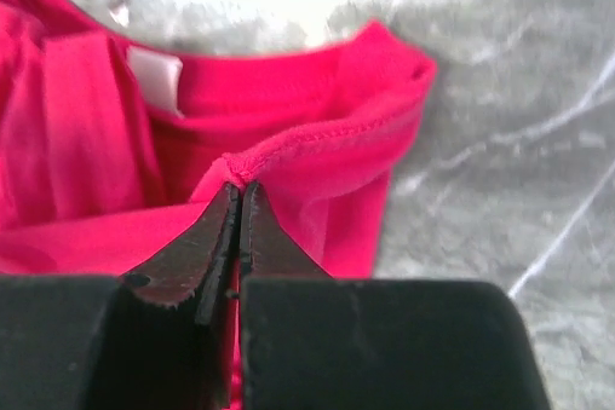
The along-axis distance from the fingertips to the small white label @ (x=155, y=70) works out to 7.1 cm.
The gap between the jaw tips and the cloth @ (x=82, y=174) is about 9.1 cm.
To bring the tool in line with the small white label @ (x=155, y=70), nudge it left.
